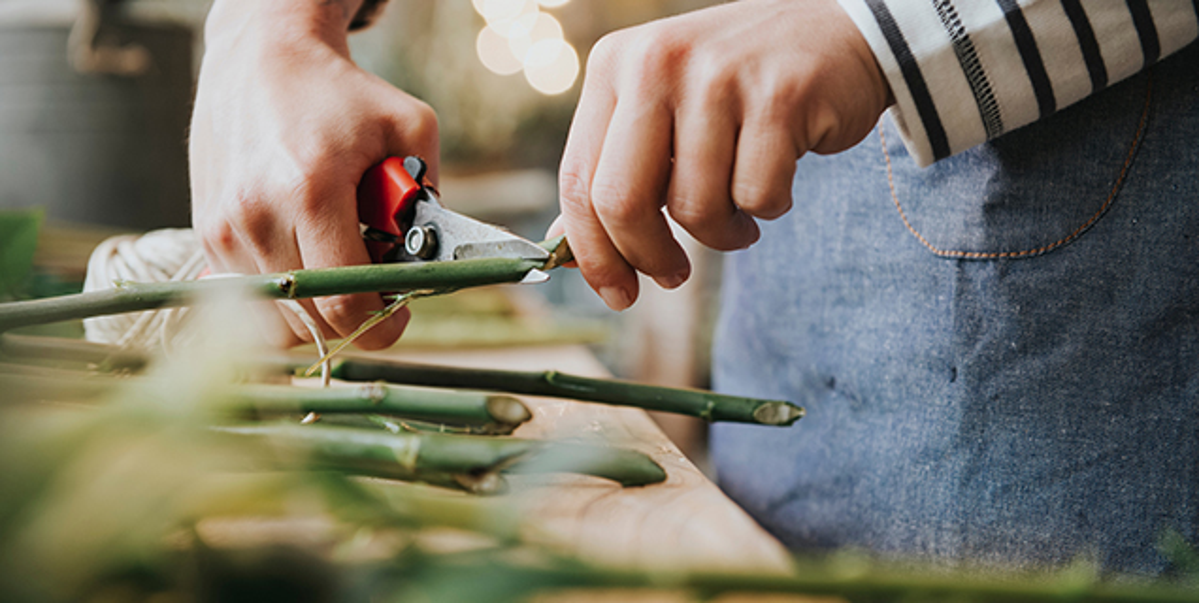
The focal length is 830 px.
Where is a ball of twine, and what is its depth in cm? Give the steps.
Location: (161, 268)
Edge pixels: (87, 270), (323, 336)
Apparent span = √((323 − 87)² + (336 − 270)²) = 245 px
Real span ≈ 10.0 cm
Depth = focal length × real span ÷ apparent span = 830 × 10.0 ÷ 245 = 33.9 cm
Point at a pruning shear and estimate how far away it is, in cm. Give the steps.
Location: (427, 221)
Edge pixels: (359, 195), (543, 260)
Apparent span = √((543 − 359)² + (260 − 195)²) = 195 px
Real span ≈ 7.2 cm
Depth = focal length × real span ÷ apparent span = 830 × 7.2 ÷ 195 = 30.6 cm
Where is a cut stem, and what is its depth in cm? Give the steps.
Location: (579, 389)
Edge pixels: (334, 366), (802, 415)
Apparent span = √((802 − 334)² + (415 − 366)²) = 471 px
Real span ≈ 15.5 cm
Depth = focal length × real span ÷ apparent span = 830 × 15.5 ÷ 471 = 27.3 cm
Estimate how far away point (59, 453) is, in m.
0.127
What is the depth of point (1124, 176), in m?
0.299
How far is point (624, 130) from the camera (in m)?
0.247
